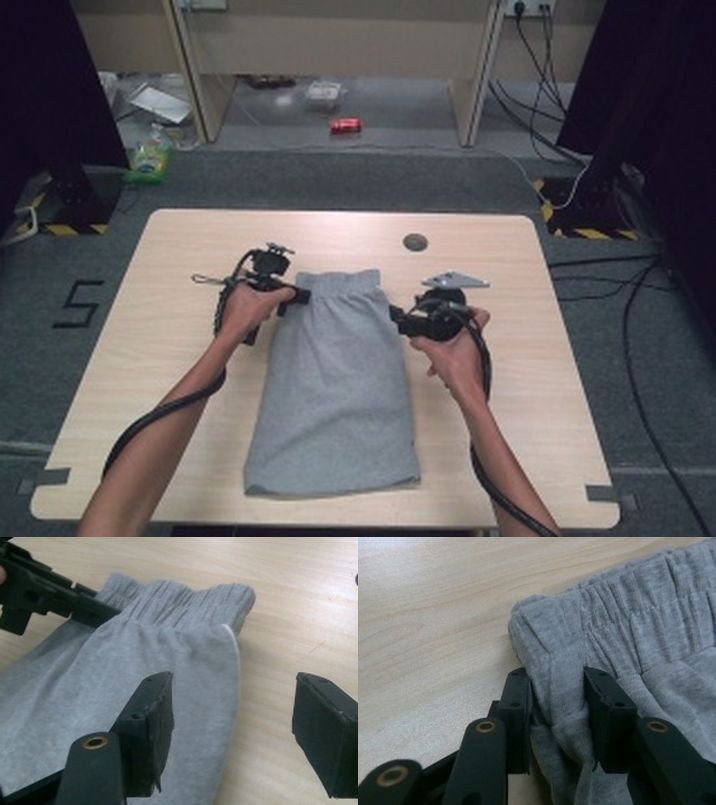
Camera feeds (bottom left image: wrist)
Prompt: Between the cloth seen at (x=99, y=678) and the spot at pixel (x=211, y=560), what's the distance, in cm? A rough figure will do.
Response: 20 cm

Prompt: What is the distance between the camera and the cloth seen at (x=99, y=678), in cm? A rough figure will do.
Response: 21 cm

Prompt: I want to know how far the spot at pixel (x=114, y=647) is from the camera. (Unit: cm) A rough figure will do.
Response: 22 cm

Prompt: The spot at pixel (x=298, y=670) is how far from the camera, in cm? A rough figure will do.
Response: 20 cm

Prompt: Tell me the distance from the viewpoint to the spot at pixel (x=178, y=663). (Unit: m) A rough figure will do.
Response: 0.19 m

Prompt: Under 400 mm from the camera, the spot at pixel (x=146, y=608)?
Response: yes

